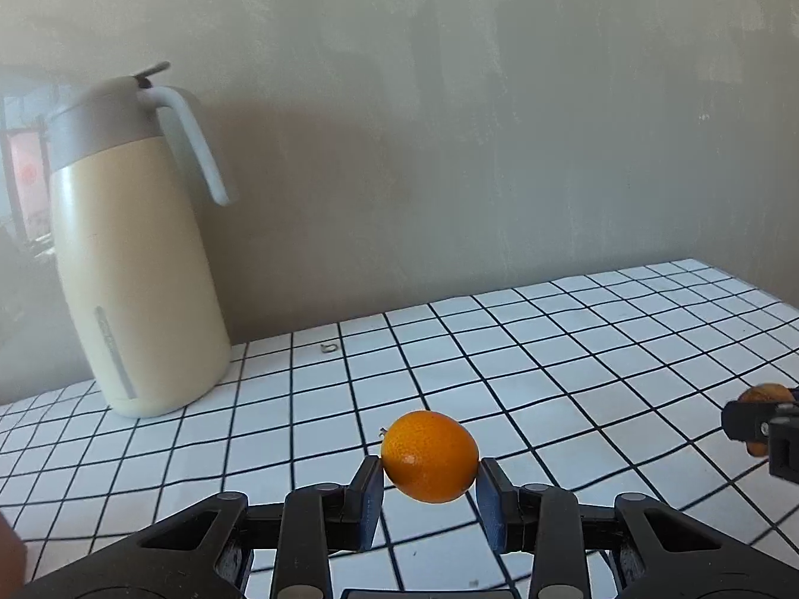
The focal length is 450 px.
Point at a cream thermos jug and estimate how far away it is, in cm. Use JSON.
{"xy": [132, 260], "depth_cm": 26.9}
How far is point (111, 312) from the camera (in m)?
0.271
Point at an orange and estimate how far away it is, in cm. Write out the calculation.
Pixel: (429, 456)
Edge pixels: (392, 424), (467, 489)
Size in pixels = √((467 − 392)² + (489 − 424)²) = 99 px
Real size ≈ 3.4 cm
Distance = focal length × real size ÷ size in pixels = 450 × 3.4 ÷ 99 = 15.5 cm
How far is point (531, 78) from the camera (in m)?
0.402
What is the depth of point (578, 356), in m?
0.349
